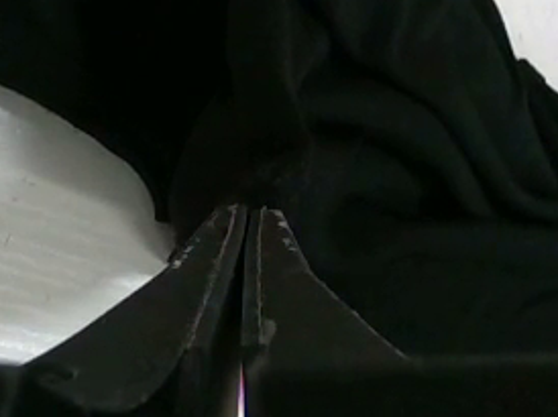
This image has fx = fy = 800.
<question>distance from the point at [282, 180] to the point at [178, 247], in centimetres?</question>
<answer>~4.7 centimetres</answer>
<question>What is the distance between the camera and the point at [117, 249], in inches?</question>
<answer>~9.1 inches</answer>
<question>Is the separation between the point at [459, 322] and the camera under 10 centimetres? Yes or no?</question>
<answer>no</answer>
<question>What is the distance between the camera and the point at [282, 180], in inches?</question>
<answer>~8.4 inches</answer>
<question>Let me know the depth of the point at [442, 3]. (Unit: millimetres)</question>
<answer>~294 millimetres</answer>
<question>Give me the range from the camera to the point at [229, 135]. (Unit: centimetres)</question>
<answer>~21.8 centimetres</answer>
